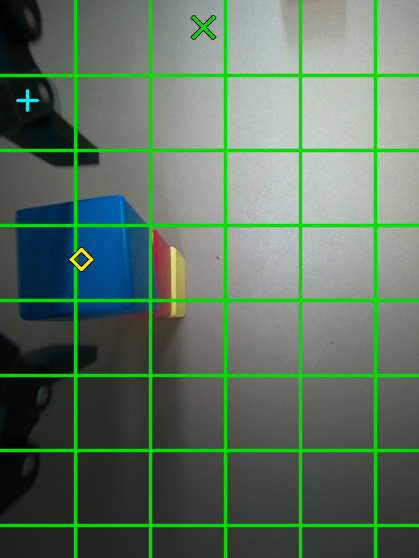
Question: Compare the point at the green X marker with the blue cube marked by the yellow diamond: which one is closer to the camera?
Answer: It's the blue cube marked by the yellow diamond.

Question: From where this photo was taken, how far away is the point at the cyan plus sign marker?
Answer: Close to 101 mm.

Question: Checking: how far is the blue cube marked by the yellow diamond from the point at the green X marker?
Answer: Estimated: 284 mm.

